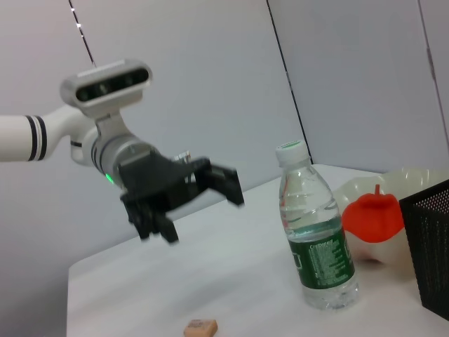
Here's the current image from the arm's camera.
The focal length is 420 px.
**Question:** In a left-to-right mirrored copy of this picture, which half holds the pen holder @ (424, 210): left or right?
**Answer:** Left.

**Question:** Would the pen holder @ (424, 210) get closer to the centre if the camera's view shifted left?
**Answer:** No.

